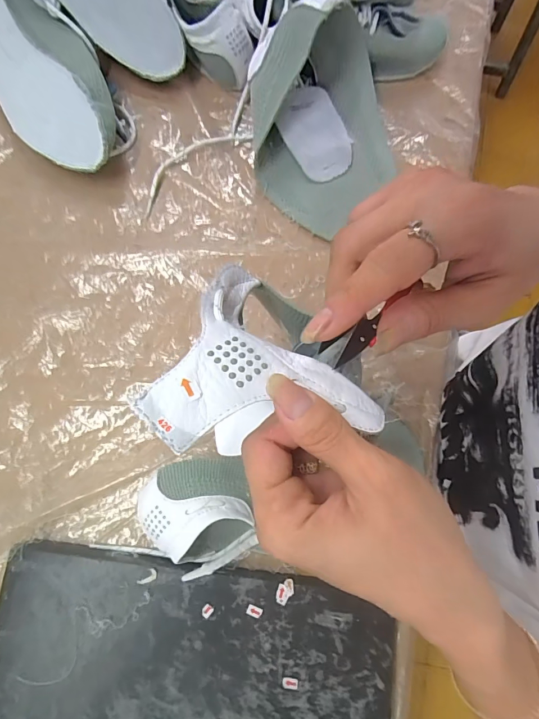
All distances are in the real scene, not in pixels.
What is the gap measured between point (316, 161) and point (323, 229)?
7.0 cm

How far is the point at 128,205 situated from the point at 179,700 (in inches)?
17.20

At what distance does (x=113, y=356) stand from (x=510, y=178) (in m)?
1.447

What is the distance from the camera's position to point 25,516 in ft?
1.029

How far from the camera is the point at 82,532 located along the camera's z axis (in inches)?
12.70

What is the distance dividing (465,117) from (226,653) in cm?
57.7

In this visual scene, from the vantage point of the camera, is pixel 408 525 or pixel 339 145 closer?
pixel 408 525

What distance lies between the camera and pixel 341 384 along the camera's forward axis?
0.565 feet

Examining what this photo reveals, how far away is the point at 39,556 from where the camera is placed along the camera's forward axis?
0.974 feet

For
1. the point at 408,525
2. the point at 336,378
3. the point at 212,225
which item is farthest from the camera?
the point at 212,225

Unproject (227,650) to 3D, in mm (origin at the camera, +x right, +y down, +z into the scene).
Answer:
(-32, 221, 277)

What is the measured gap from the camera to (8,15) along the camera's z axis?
1.393ft

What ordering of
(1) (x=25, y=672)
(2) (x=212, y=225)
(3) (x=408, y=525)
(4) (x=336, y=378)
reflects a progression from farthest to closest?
(2) (x=212, y=225), (1) (x=25, y=672), (4) (x=336, y=378), (3) (x=408, y=525)

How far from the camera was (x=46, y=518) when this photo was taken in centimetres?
31.7

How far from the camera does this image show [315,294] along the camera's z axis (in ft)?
1.311

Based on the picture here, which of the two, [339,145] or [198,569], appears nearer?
[198,569]

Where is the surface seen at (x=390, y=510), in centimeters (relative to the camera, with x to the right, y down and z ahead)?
(4.6, 5.7, 14.2)

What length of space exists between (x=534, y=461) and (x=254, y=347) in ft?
0.547

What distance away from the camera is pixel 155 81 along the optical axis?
0.462 metres

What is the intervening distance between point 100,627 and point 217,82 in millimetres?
529

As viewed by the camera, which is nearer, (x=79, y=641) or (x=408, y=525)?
(x=408, y=525)

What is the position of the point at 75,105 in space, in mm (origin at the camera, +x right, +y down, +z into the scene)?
(-181, -233, 404)

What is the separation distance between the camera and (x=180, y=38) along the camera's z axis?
437 mm
